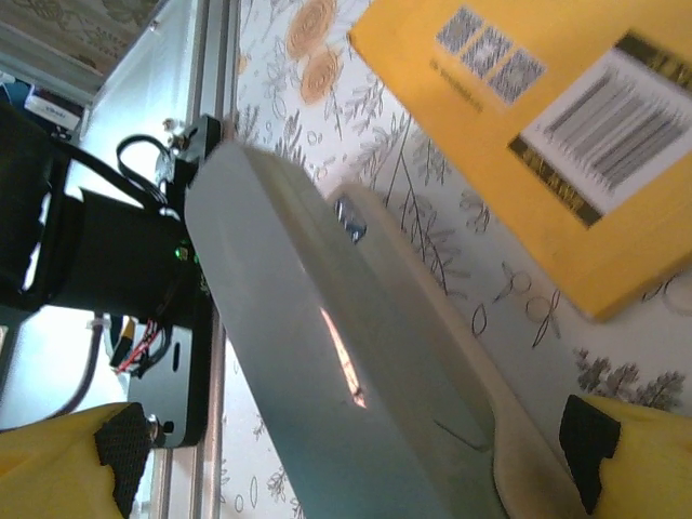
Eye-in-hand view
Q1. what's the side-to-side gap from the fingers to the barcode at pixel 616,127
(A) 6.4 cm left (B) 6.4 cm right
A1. B

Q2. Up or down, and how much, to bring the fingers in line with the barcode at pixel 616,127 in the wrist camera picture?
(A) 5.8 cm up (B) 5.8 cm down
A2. A

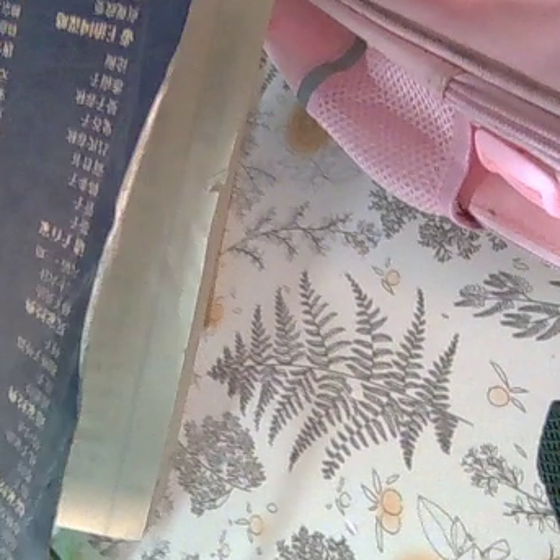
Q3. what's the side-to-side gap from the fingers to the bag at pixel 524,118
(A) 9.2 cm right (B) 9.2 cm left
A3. A

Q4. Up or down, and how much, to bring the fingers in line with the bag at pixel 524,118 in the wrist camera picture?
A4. 1.2 cm up

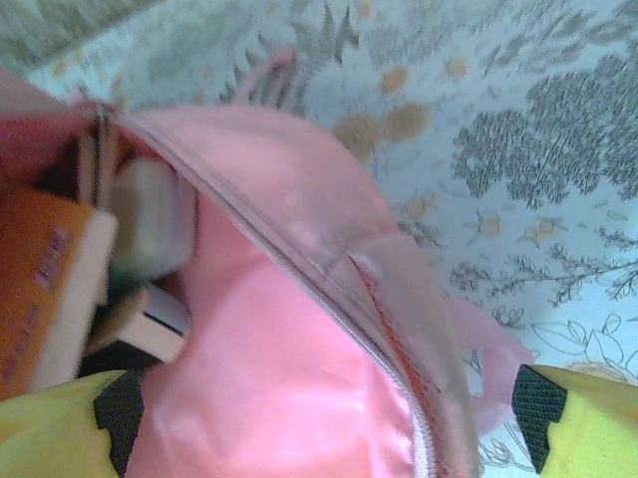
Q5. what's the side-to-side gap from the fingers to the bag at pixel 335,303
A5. 0.3 cm right

